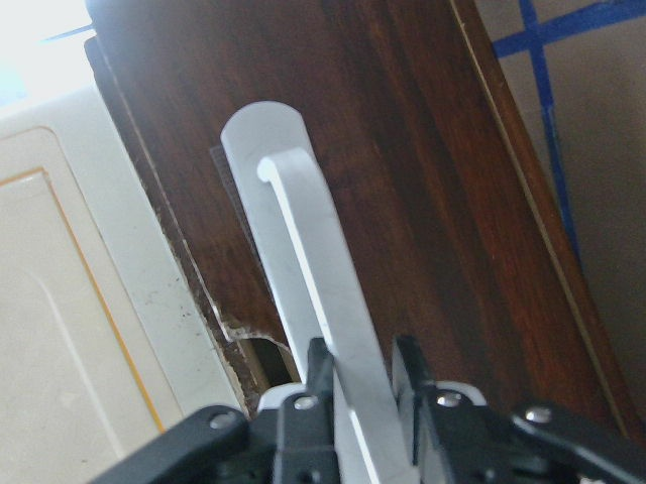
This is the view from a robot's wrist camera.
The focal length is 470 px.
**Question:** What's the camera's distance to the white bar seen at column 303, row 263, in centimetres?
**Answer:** about 13.7 cm

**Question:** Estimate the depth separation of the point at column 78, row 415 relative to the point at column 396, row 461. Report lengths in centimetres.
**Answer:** about 8.7 cm

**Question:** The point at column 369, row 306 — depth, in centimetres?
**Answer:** about 25.1 cm

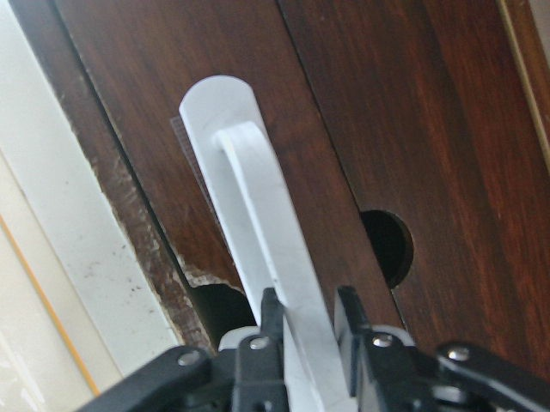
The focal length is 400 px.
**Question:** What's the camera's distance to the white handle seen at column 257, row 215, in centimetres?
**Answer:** about 13.4 cm

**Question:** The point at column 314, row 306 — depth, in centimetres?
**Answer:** about 13.8 cm

